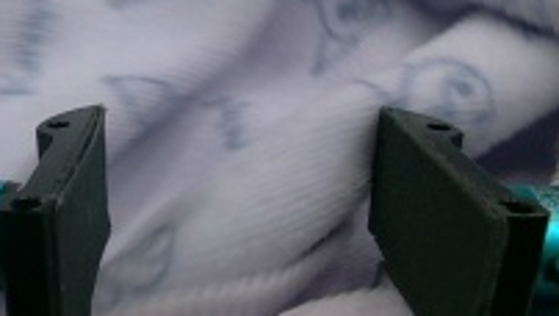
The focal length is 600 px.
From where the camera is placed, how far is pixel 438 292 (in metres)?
0.083

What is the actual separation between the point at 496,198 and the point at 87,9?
0.082m

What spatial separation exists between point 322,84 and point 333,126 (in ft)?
0.046

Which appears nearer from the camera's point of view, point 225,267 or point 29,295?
point 29,295

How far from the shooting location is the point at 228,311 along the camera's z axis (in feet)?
0.323

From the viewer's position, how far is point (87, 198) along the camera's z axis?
80 millimetres

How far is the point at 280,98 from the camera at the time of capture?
4.37 inches

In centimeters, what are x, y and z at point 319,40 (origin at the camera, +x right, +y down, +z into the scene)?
(0.7, -2.3, 11.9)

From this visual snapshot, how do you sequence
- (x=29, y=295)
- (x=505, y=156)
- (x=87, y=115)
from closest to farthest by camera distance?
1. (x=29, y=295)
2. (x=87, y=115)
3. (x=505, y=156)

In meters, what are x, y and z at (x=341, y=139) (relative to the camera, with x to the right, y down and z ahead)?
(0.010, -0.003, 0.102)

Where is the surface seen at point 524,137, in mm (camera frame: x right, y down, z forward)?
(43, -4, 115)

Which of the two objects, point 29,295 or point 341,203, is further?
point 341,203

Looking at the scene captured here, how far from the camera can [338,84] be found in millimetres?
111

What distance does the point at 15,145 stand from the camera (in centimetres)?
9.5

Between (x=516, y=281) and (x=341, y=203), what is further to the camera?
(x=341, y=203)

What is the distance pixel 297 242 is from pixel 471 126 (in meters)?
0.036

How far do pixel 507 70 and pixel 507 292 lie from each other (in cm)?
4.8

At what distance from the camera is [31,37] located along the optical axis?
10.6 cm

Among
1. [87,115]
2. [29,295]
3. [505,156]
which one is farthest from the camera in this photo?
[505,156]

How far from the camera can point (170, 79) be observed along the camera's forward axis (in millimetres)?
104

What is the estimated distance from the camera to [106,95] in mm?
101

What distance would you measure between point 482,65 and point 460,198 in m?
0.037
